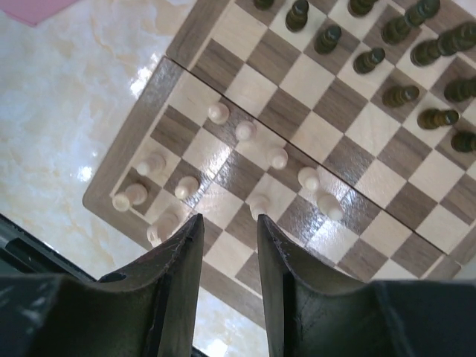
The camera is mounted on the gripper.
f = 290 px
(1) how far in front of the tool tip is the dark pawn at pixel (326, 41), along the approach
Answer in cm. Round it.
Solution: 11
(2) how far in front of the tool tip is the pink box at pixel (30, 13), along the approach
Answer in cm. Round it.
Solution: 17
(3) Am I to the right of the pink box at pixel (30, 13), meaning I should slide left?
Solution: Yes.
